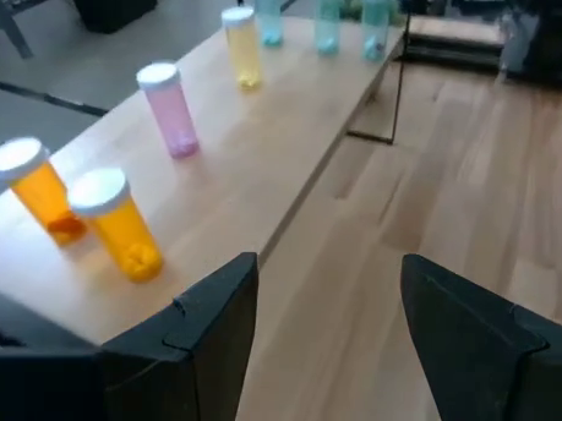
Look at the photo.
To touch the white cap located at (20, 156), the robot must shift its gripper 15 centimeters to the left, 1 centimeter up and 10 centimeters forward.
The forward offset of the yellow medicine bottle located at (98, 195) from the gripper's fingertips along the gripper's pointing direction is 7 centimeters.
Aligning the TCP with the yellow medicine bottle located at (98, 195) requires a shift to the left.
